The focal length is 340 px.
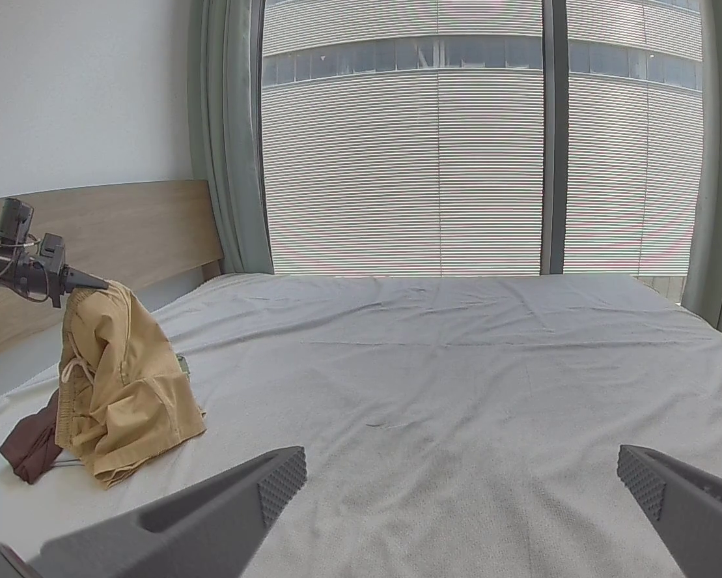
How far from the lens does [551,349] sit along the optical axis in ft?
2.295

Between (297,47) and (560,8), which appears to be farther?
(297,47)

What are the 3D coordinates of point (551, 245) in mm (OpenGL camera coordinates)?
(818, 192, -1296)

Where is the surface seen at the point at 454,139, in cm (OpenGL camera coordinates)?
(39.8, 68.2, -140.6)

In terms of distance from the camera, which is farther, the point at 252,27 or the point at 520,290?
the point at 252,27

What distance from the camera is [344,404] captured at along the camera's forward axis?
2.066 ft

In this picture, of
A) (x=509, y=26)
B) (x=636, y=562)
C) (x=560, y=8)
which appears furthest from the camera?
(x=509, y=26)

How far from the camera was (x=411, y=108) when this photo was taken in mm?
1425

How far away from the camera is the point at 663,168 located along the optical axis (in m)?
1.053

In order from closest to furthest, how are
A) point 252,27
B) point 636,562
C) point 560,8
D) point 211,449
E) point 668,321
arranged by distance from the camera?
point 636,562
point 211,449
point 668,321
point 560,8
point 252,27

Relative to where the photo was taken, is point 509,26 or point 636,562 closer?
point 636,562

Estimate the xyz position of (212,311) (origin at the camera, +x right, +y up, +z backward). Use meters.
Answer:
(-0.539, -0.079, -1.227)

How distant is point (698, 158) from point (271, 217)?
6.979 feet

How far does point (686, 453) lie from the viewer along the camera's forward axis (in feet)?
1.021

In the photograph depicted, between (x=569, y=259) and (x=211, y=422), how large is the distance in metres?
1.430

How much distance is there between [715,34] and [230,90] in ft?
7.344

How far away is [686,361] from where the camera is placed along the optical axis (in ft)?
1.697

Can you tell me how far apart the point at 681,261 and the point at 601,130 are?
2.479ft

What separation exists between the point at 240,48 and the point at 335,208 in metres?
0.894

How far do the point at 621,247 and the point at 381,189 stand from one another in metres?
1.160

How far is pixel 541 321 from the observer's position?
2.789 feet

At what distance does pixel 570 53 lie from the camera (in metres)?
1.075

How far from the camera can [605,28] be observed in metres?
0.986
